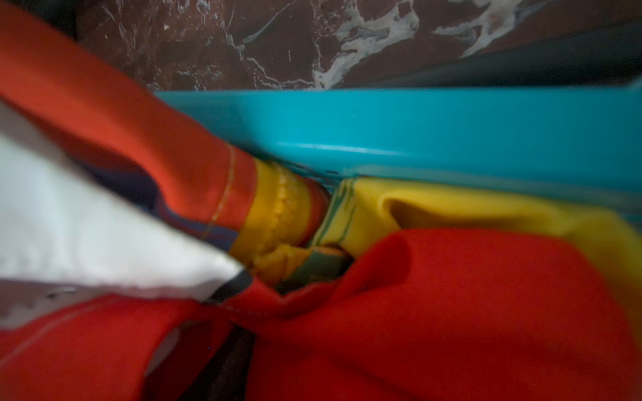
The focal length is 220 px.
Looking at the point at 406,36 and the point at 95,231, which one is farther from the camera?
the point at 406,36

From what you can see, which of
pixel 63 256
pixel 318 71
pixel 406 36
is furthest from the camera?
pixel 318 71

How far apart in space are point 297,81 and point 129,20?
8.55 inches

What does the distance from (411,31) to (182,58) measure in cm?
19.9

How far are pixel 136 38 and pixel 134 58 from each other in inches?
0.76

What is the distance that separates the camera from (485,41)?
123 mm

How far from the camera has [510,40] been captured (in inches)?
4.66

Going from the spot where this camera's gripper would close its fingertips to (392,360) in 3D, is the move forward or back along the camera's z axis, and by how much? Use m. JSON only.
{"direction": "back", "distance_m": 0.040}

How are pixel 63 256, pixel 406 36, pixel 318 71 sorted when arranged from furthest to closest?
1. pixel 318 71
2. pixel 406 36
3. pixel 63 256

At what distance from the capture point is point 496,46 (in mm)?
121

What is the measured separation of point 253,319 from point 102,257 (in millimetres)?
39

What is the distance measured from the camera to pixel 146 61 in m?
0.23

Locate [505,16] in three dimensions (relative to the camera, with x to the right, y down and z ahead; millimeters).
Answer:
(101, -89, 119)

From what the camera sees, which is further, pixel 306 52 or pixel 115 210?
pixel 306 52

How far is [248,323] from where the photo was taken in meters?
0.07

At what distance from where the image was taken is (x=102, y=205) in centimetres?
5.0

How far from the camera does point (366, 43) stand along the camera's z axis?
0.15m

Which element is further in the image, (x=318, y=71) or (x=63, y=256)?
(x=318, y=71)

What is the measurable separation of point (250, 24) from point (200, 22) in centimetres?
5.6

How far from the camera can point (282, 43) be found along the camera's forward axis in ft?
0.56

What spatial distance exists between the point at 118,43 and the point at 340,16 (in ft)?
0.84

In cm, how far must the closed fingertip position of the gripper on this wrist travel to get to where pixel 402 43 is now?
15.5

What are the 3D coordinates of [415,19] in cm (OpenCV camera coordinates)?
(6.0, -10.0, 13.5)

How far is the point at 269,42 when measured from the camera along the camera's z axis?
0.572 feet

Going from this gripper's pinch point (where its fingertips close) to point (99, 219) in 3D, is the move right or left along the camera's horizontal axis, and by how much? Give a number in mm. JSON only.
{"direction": "left", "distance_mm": 48}

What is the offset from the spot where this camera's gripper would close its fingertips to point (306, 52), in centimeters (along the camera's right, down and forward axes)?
(-0.7, -14.8, 6.8)

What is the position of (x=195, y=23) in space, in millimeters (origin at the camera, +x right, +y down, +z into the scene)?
(-107, -146, 202)
